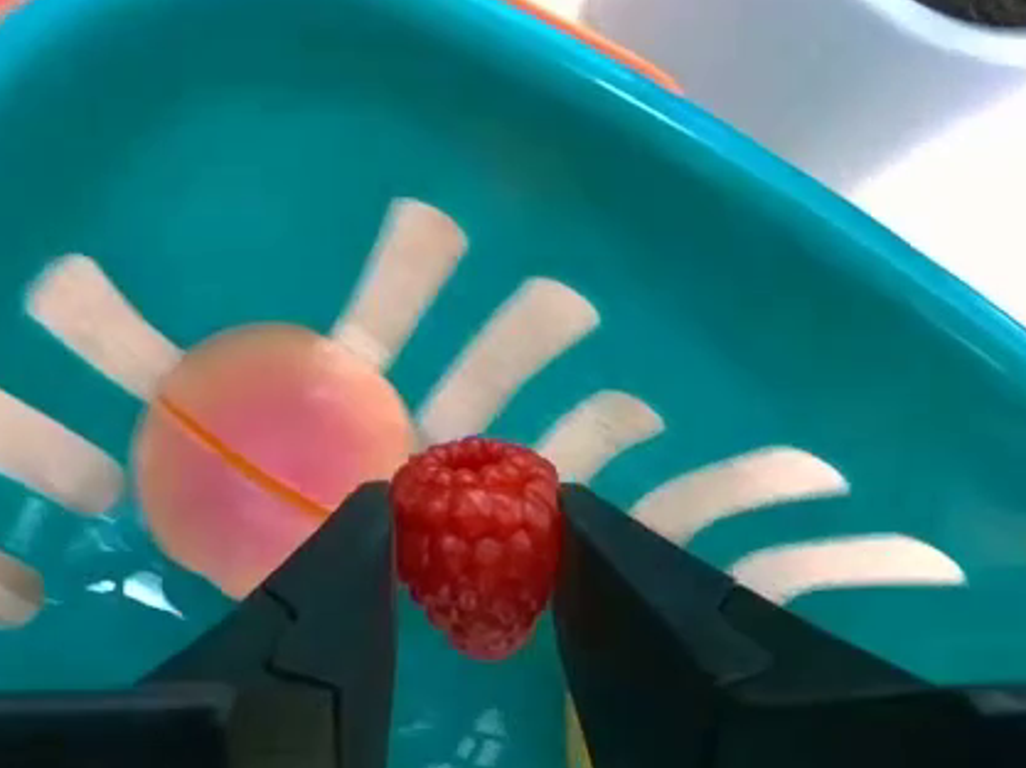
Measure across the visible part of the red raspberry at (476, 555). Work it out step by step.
Actual size ~ 2.9 cm
Opposite edges: (476, 436), (476, 658)
Apparent size = 658 - 436 = 222 px
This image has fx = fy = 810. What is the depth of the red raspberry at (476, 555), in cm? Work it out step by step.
Distance from the camera = focal length * actual size / apparent size = 810 * 2.9 / 222 = 10.6 cm
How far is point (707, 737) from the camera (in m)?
0.06
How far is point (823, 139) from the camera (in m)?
0.18
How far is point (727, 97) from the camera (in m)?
0.18
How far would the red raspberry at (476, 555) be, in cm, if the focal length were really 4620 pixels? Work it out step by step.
Distance from the camera = focal length * actual size / apparent size = 4620 * 2.9 / 222 = 60.4 cm
